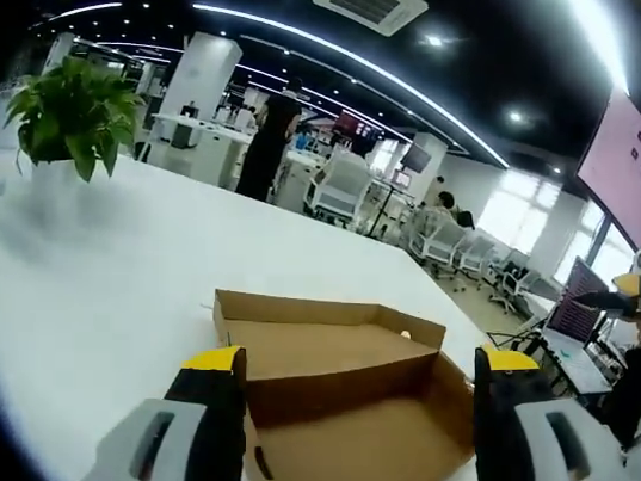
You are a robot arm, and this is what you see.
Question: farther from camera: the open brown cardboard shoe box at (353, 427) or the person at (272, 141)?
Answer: The person is further.

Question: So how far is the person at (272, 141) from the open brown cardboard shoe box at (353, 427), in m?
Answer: 2.61 meters

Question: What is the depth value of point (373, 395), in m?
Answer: Close to 0.29 meters.

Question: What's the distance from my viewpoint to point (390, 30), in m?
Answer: I'd estimate 1.82 meters.

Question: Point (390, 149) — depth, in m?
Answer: It's roughly 5.64 meters from the lens.

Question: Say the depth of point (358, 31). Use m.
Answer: It's 2.58 meters away.

